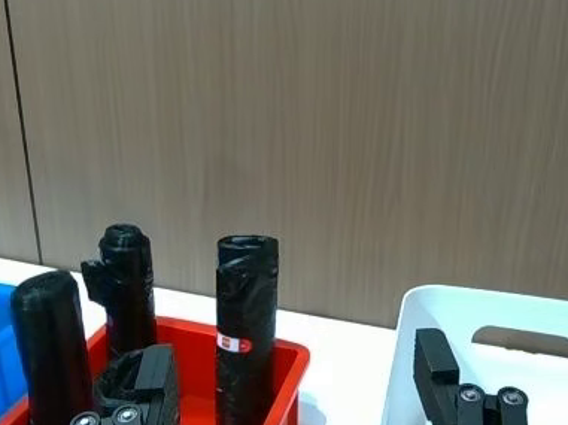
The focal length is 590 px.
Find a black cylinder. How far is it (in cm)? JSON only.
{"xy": [246, 273], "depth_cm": 41.4}
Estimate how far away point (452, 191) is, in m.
0.551
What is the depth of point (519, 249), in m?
0.547
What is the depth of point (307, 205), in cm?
60.4
